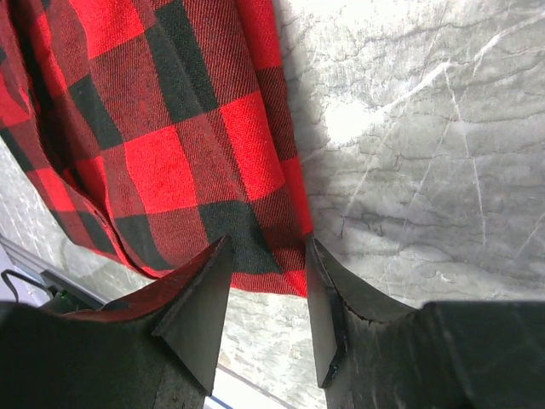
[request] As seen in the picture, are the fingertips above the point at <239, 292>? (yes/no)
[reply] Yes.
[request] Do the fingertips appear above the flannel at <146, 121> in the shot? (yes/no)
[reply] No.
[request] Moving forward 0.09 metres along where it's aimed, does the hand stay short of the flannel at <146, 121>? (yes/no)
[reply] No.
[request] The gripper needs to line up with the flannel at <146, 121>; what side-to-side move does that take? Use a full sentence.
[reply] The TCP must translate sideways to align with the flannel at <146, 121>, by 60 millimetres to the left.
